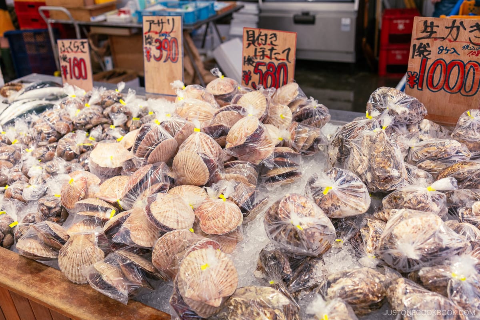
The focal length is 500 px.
Is the white styrofoam box seen at (x=230, y=58) or pixel (x=449, y=72) the nearer one? Answer: pixel (x=449, y=72)
Is pixel (x=310, y=146) or the blue plastic crate seen at (x=31, y=51) the nearer one? Answer: pixel (x=310, y=146)
Is pixel (x=110, y=115) or the stacked plastic crate seen at (x=395, y=41) the nearer one? Answer: pixel (x=110, y=115)
Is the red plastic crate seen at (x=397, y=26) or pixel (x=341, y=251) the nearer one? Answer: pixel (x=341, y=251)
What is the direct line distance between the red plastic crate seen at (x=397, y=26) and the stacked plastic crate seen at (x=395, y=41)? Answer: 0.14 metres
